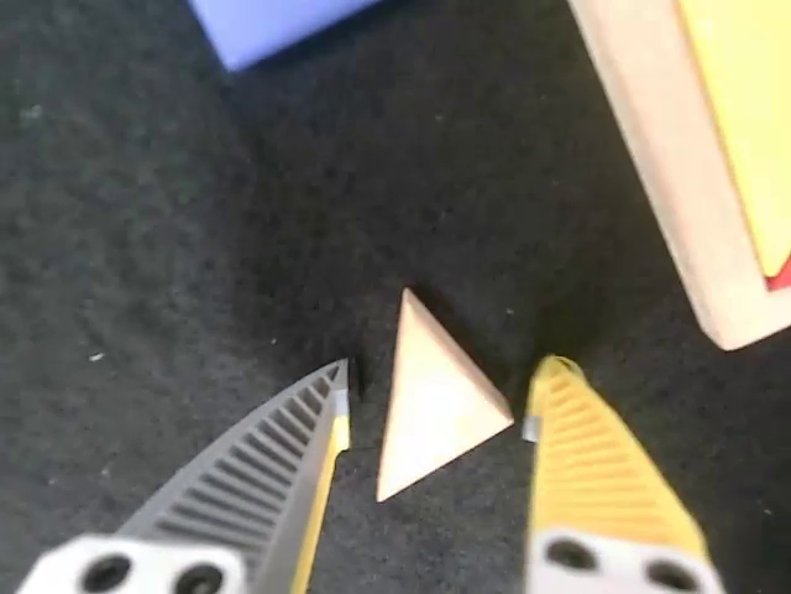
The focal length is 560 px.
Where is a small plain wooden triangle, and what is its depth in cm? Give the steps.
Location: (434, 397)
Edges: (391, 395), (511, 411)
Size in the image = √((511 - 391)² + (411 - 395)²) = 121 px
True size ≈ 2.4 cm
Depth = focal length × true size / size in the image = 560 × 2.4 / 121 = 11.1 cm
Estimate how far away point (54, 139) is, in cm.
9.0
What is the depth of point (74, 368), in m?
0.110
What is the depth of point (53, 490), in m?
0.125
